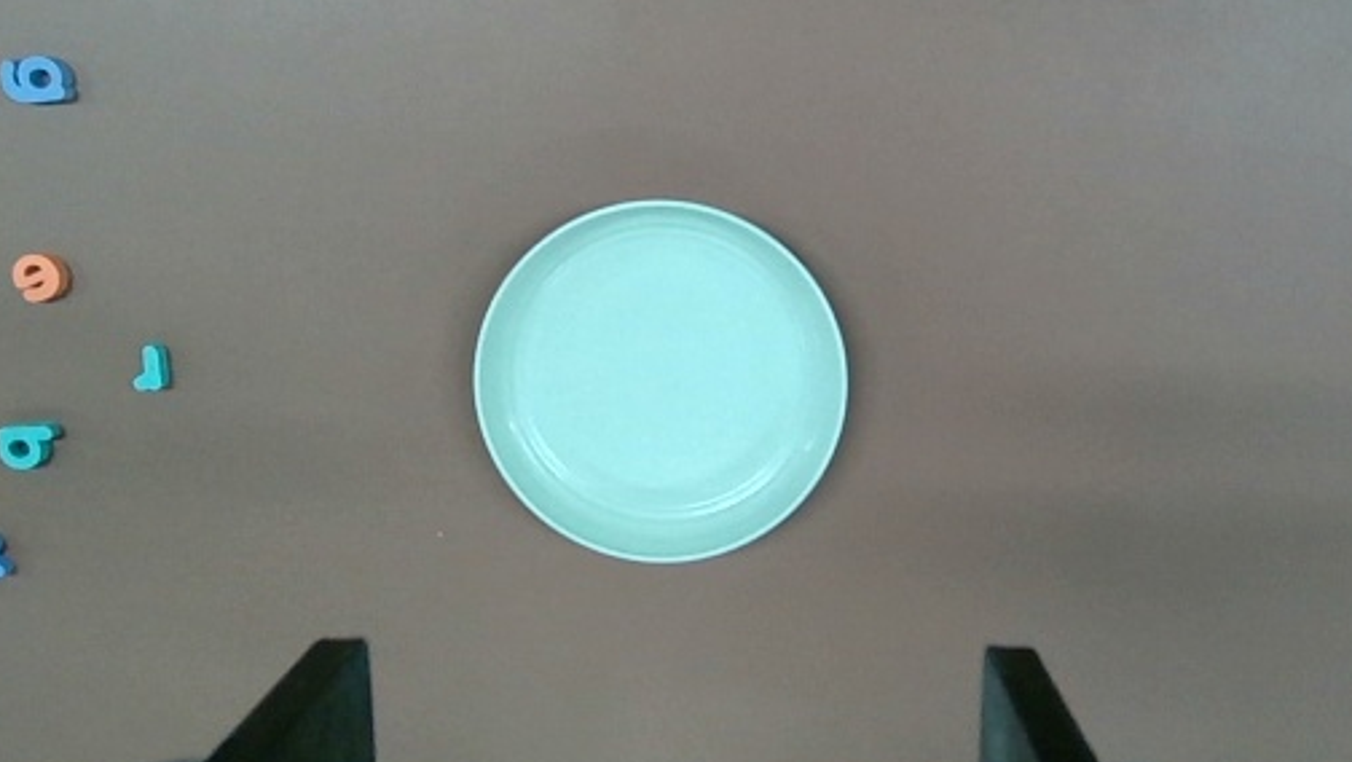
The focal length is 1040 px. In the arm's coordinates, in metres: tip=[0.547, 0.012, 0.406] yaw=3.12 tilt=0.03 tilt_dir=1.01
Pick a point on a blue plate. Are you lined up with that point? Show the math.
Blue plate: pixel (661, 379)
Spot straight below the gripper: (740, 294)
Error right in the image: about -0.045 m
Error up in the image: about -0.047 m
Image right, in the arm's axes = (cos(yaw), sin(yaw)) = (cos(3.12), sin(3.12)) = (-1.000, 0.022)
Image up, in the arm's axes = (-sin(yaw), cos(yaw)) = (-0.022, -1.000)
Move = error right * image right + error up * image up = -0.045 * (-1.000, 0.022) + (-0.047) * (-0.022, -1.000) = (0.046, 0.046) m
Goal = tip + move = (0.547, 0.012) + (0.046, 0.046) = (0.593, 0.058) m
Length of the move = sqrt(0.046^2 + 0.046^2) = 0.065 m
Lined up (within 0.02 m)? 0.065 >= 0.02, so no
